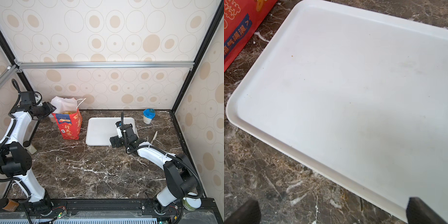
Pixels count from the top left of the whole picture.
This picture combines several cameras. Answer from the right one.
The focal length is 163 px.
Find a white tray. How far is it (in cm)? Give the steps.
Location: (378, 83)
Edge pixels: (356, 193), (426, 24)
Apparent size = √((426 - 356)² + (193 - 24)²) = 183 px
Physical size ≈ 27.2 cm
Depth = focal length · physical size / apparent size = 163 · 27.2 / 183 = 24.2 cm
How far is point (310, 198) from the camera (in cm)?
20.9
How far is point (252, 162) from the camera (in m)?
0.235
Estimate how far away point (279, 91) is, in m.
0.269
